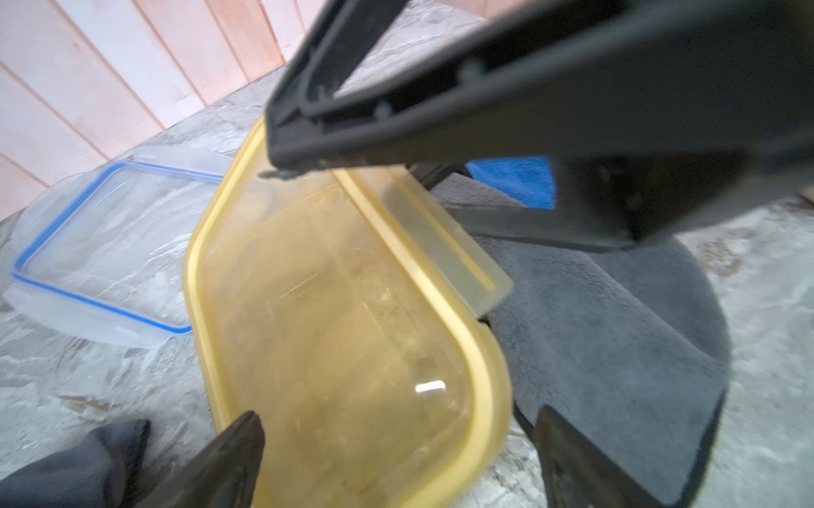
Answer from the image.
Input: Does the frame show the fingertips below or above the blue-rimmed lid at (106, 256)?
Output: In the frame, the fingertips are below the blue-rimmed lid at (106, 256).
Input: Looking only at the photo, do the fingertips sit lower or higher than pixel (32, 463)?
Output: In the photo, the fingertips appear higher than pixel (32, 463).
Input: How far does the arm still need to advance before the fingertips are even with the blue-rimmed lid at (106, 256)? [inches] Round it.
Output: I'd say 7 inches.
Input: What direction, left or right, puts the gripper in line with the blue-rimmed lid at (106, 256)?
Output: My answer: left.
